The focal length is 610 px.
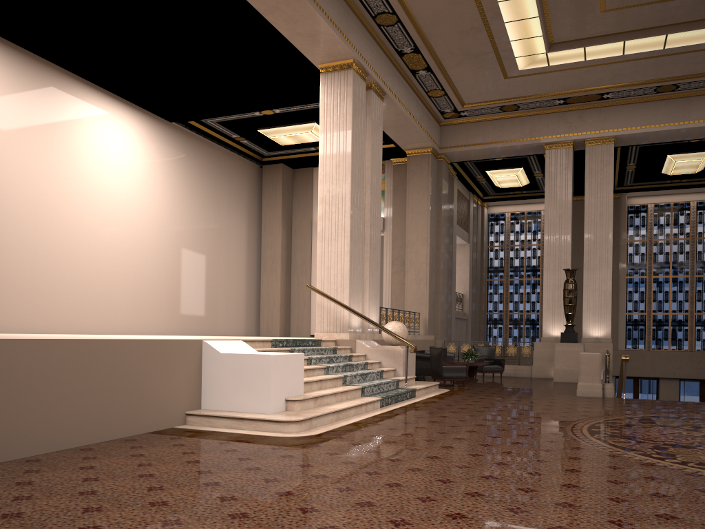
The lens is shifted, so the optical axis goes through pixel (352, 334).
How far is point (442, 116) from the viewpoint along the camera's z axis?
1697 centimetres

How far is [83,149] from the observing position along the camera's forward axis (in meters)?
12.8

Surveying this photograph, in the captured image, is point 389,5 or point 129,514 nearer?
point 129,514

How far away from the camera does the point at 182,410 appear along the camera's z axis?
6.79m

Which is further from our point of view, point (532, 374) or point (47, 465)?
point (532, 374)

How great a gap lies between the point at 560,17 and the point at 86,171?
10.2 metres

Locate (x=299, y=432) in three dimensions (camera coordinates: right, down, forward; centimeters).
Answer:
(-56, 104, 641)

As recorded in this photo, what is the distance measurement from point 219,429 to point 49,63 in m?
9.54

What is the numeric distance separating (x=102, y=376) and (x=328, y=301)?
21.4ft

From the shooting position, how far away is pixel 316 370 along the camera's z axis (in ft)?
29.1

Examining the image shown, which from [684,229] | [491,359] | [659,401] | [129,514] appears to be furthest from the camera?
[684,229]

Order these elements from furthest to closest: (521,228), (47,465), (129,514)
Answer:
(521,228) > (47,465) > (129,514)

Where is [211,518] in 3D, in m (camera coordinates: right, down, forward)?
(-0.79, 1.03, 3.41)

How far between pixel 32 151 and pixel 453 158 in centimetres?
1127

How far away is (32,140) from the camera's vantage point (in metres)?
11.6

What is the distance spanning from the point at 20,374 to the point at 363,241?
827cm

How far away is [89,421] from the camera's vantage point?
5.56 meters

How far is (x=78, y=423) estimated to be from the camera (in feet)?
17.9

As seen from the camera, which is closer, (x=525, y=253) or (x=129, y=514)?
(x=129, y=514)

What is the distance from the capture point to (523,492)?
4.11 meters

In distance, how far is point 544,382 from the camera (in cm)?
1453

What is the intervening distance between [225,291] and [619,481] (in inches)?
573

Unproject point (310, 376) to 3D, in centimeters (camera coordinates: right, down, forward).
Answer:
(-59, 60, 866)
